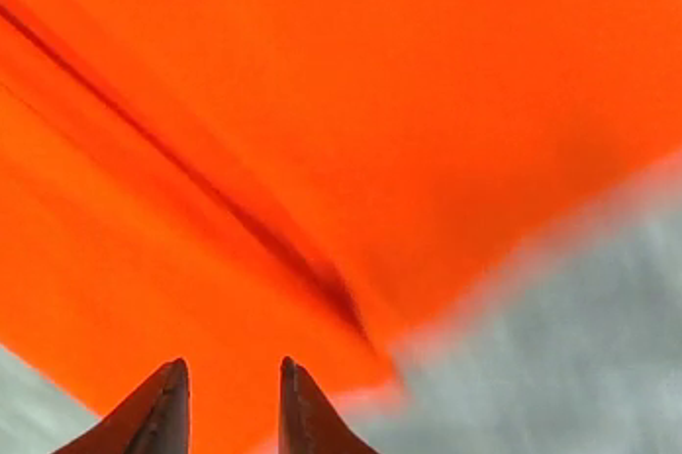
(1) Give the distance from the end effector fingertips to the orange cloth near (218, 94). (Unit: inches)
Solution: Estimated at 3.7 inches.
